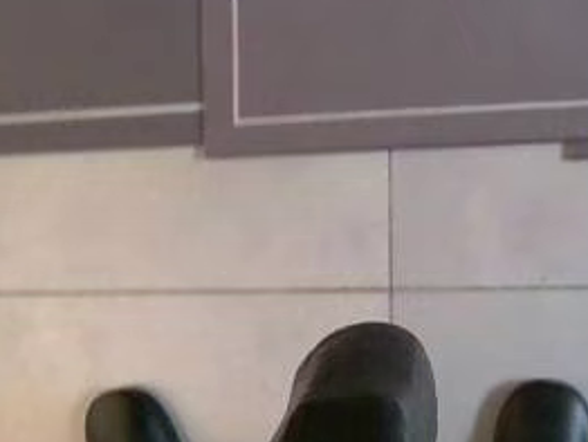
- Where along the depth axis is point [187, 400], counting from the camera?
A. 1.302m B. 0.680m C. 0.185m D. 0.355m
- B.
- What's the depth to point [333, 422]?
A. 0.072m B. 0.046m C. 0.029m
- A.
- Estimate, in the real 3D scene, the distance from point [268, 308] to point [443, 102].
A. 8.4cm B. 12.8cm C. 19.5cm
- C.
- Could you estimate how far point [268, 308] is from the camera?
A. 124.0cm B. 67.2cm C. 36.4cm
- B.
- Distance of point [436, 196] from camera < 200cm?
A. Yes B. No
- A.
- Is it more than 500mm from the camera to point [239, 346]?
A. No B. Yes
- B.
